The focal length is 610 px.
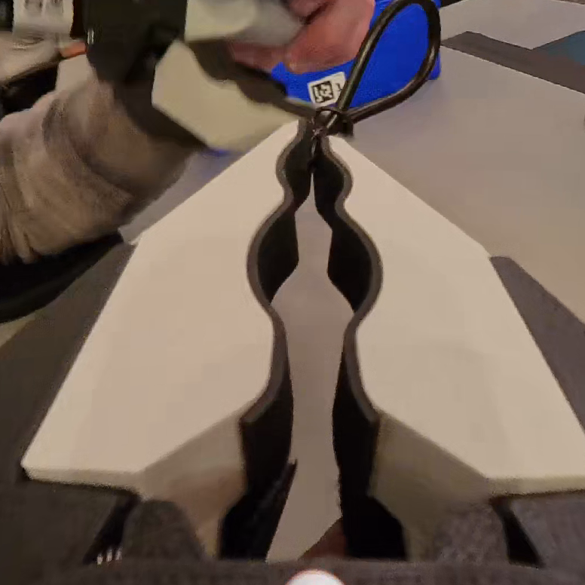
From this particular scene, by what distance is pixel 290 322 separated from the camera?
388 millimetres

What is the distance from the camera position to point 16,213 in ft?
1.477

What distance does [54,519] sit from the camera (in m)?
0.065

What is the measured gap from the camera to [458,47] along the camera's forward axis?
701mm

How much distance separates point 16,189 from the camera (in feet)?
1.442

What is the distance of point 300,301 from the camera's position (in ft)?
1.314

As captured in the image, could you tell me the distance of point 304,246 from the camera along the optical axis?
1.477ft
